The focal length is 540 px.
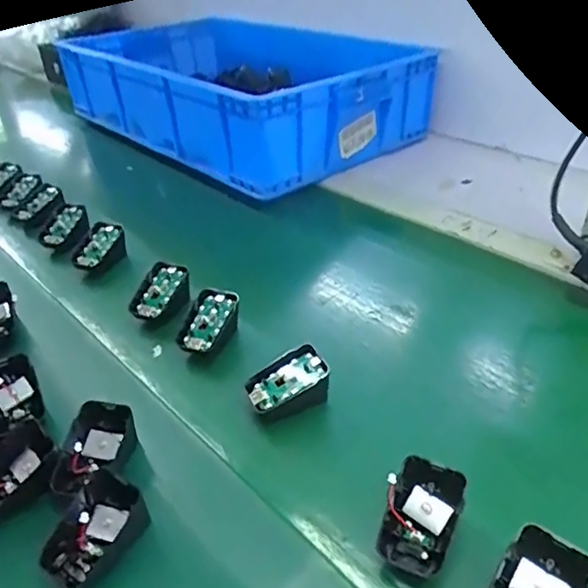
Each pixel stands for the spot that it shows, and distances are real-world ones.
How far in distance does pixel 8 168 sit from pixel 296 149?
0.479 metres

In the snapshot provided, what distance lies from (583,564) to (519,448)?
1.095 feet

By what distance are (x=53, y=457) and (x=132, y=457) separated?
0.186ft

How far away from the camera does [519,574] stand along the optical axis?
1.057ft

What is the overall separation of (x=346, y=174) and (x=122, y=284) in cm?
39.4

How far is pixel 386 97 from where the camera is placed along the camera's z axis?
0.854 metres

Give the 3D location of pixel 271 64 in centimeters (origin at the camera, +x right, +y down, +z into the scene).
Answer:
(-4.9, -49.6, 117.2)

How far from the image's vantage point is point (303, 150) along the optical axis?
779 millimetres

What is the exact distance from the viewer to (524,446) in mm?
625

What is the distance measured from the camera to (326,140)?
0.807 metres

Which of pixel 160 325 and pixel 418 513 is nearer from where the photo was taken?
pixel 418 513

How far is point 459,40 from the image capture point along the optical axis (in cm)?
91.2

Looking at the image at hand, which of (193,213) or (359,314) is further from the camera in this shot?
(193,213)

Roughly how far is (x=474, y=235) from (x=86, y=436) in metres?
0.499

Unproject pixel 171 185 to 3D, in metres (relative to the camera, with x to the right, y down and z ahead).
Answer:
(-0.245, -0.216, 1.082)

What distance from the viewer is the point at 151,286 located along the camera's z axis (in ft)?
1.898

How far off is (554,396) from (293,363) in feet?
1.086

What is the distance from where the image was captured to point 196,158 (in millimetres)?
937

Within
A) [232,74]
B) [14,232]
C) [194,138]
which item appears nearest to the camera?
[14,232]

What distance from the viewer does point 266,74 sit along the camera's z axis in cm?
116.3

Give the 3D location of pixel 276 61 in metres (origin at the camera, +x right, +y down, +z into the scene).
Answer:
(-0.039, -0.515, 1.197)

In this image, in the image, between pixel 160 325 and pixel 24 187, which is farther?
pixel 24 187

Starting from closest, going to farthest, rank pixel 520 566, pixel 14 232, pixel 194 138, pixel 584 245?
1. pixel 520 566
2. pixel 584 245
3. pixel 14 232
4. pixel 194 138
